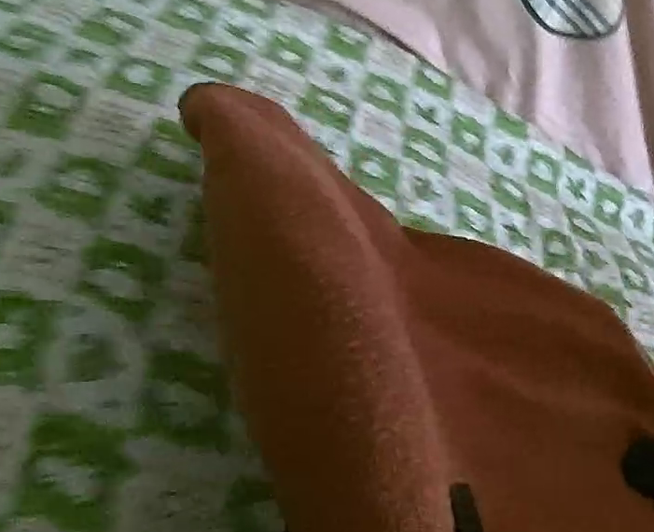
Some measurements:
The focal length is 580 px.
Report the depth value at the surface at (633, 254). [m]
Around 0.469 m.
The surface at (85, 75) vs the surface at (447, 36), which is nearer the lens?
The surface at (85, 75), I think.
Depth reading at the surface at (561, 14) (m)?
The depth is 0.440 m.
